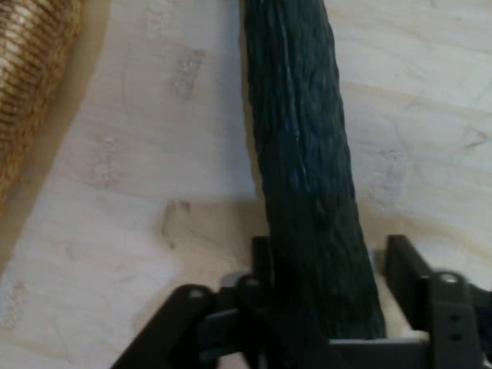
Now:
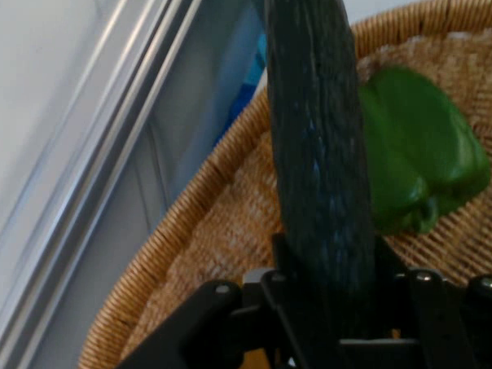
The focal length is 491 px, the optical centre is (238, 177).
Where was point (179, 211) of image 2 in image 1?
out of view
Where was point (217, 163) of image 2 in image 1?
out of view
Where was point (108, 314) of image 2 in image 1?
out of view
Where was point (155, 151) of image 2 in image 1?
out of view
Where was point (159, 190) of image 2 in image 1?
out of view
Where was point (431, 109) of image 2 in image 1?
out of view
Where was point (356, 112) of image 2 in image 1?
moved
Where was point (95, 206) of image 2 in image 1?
out of view
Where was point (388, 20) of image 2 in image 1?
out of view
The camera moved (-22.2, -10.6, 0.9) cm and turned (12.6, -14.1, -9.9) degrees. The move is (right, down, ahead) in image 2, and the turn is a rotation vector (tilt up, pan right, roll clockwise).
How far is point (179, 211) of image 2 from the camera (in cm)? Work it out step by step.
In image 1: out of view, so can't triangulate
Estimated depth ~ 26.3 cm
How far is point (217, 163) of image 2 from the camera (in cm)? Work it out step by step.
In image 1: out of view, so can't triangulate
Estimated depth ~ 26.8 cm
